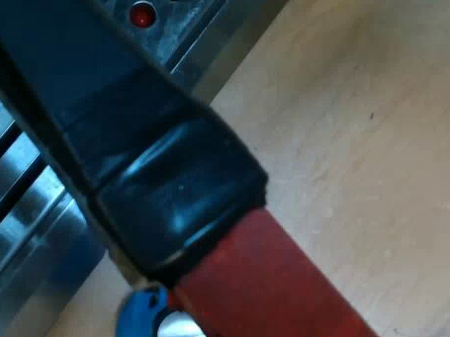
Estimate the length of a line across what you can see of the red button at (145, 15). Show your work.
Physical span ~ 1.1 cm
Edge pixels: (129, 15), (155, 15)
Apparent span = 155 - 129 = 26 px
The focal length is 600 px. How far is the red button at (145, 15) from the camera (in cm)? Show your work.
Distance = focal length * physical span / apparent span = 600 * 1.1 / 26 = 25.4 cm
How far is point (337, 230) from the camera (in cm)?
29.3
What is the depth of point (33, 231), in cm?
22.6
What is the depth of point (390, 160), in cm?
30.0
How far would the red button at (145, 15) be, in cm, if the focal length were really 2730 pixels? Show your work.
Distance = focal length * physical span / apparent span = 2730 * 1.1 / 26 = 115.5 cm
